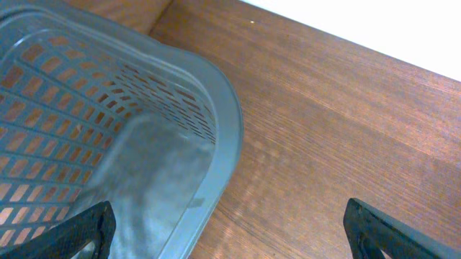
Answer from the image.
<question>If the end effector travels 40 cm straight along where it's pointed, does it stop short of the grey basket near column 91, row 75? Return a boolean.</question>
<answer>false</answer>
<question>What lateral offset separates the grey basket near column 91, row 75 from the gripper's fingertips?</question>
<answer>left 8.3 in</answer>
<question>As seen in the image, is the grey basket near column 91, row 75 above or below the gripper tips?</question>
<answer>above</answer>
